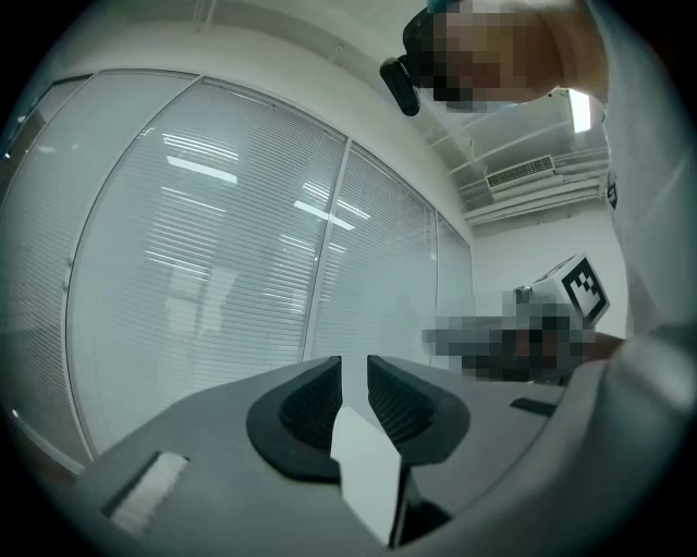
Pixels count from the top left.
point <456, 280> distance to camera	1.61 m
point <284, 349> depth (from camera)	0.64 m
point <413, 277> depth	1.16 m
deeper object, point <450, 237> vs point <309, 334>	point <450, 237>
